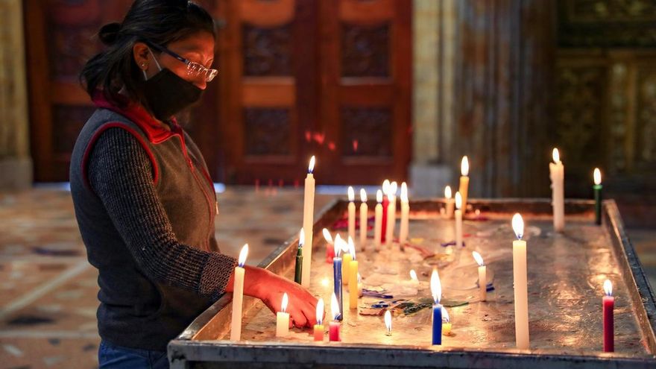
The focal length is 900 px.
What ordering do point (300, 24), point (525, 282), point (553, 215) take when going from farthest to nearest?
point (300, 24) → point (553, 215) → point (525, 282)

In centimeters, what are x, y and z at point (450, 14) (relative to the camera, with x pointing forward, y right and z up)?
(732, 100, 138)

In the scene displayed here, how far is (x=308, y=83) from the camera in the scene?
7980 millimetres

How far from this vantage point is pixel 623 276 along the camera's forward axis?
6.51 feet

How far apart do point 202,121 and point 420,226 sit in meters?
5.61

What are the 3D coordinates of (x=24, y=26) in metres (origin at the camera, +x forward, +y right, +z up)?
(8.25, -2.78, 1.45)

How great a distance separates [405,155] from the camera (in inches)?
314

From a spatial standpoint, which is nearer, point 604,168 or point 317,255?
point 317,255

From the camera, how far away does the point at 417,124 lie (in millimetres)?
7633

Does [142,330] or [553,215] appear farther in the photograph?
[553,215]

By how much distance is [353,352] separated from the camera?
1.31m

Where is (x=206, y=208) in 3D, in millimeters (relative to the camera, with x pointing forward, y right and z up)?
(2172, -293, -58)

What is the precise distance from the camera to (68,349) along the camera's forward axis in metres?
3.73

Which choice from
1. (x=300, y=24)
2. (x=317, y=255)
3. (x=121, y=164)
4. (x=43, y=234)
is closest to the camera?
(x=121, y=164)

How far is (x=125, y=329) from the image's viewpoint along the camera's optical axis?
6.55ft

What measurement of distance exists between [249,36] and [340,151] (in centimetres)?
131

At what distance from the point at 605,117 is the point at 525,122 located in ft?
5.32

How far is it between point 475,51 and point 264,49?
122 inches

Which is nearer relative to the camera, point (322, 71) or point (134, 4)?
point (134, 4)

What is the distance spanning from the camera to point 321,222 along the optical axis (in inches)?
105

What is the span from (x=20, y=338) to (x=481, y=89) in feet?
9.75

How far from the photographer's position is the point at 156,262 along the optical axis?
1762 mm

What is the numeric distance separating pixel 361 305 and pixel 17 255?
441 cm
